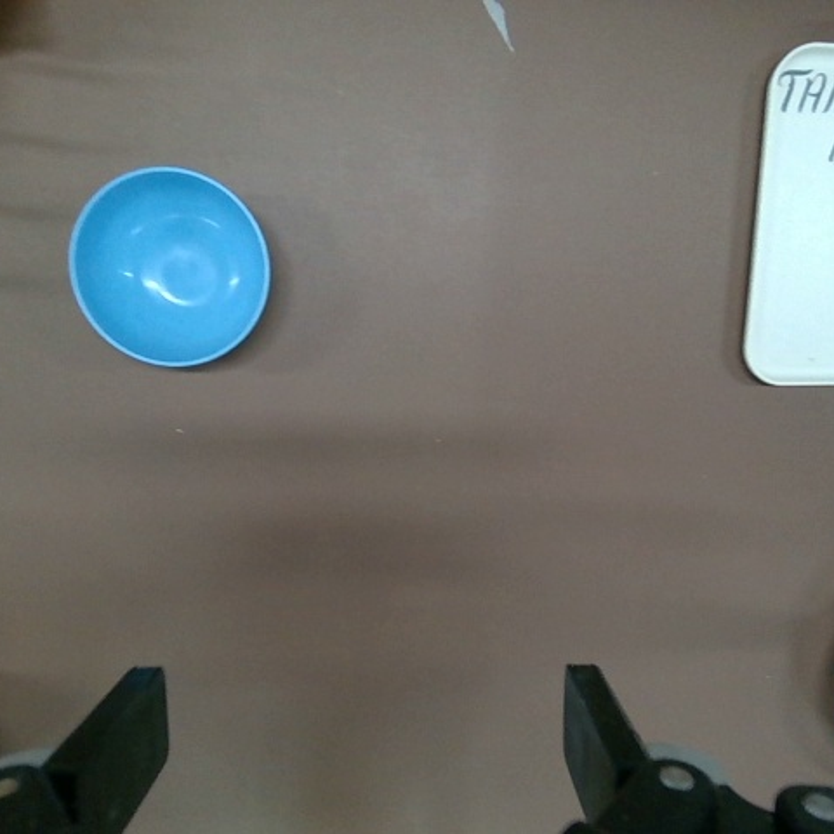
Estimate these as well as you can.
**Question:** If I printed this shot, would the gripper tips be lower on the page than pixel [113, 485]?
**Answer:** yes

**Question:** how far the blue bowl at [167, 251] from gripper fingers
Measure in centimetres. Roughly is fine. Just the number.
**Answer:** 42

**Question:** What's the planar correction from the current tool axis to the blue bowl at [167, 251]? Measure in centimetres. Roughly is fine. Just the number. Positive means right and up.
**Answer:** [-17, 16]

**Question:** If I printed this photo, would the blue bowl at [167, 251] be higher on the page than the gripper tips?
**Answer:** yes

